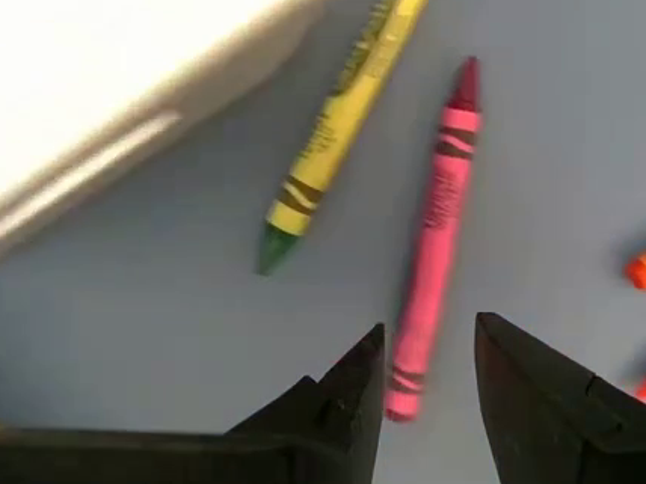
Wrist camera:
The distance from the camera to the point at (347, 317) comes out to 128 millimeters.
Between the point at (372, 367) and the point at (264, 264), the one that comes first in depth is the point at (372, 367).
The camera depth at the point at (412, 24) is 106 millimeters.
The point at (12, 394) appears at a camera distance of 132 millimeters.
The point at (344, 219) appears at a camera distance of 121 millimeters.
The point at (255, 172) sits 118 millimeters from the camera.
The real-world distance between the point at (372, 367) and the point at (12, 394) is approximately 106 millimeters.
